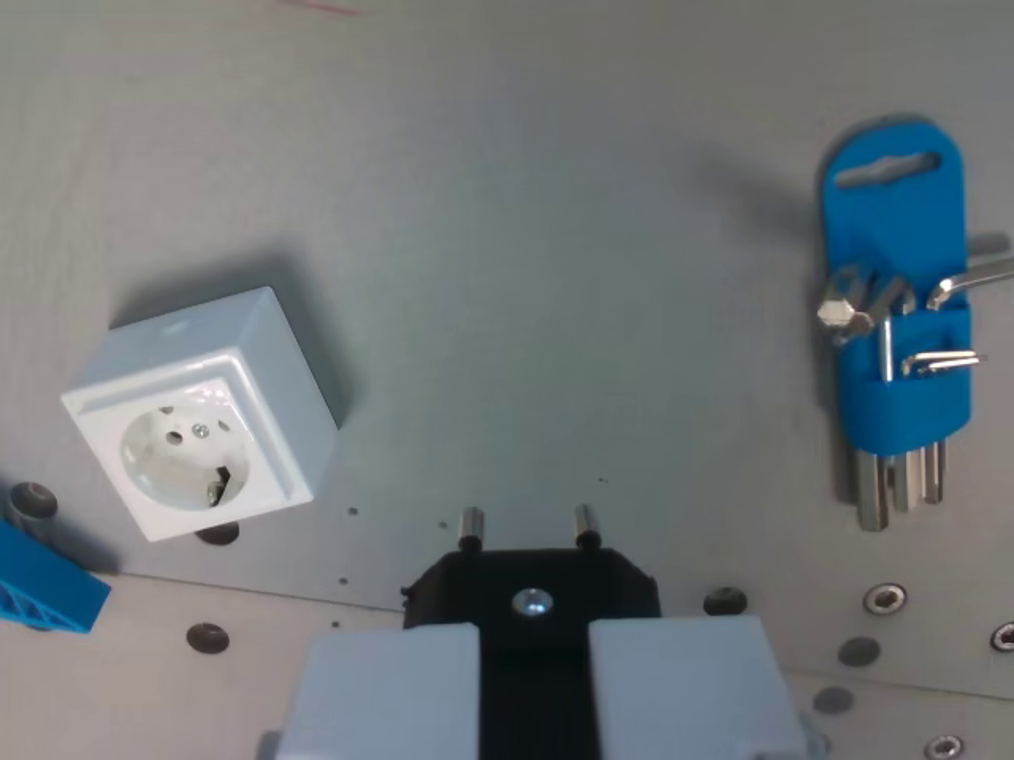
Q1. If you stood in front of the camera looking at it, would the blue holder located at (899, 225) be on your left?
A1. yes

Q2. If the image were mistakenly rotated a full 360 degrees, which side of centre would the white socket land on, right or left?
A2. left

